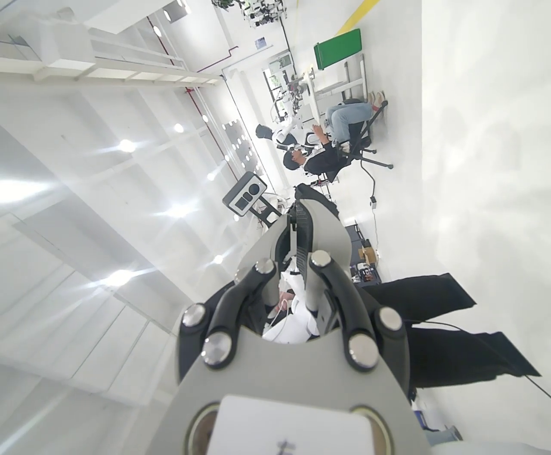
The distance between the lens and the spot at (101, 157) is 154.5 in.
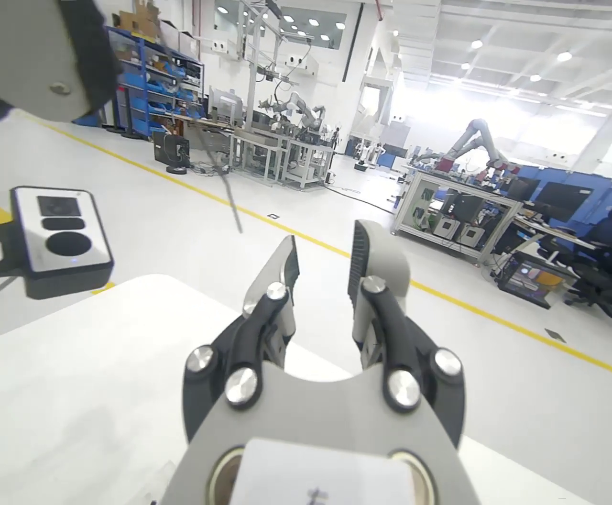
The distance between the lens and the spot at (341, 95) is 239.5 in.
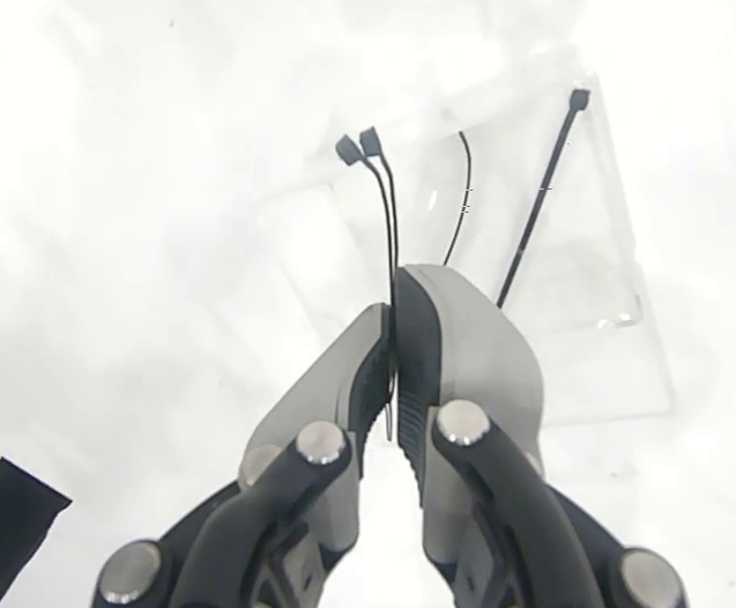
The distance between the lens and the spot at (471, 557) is 3.2 in.
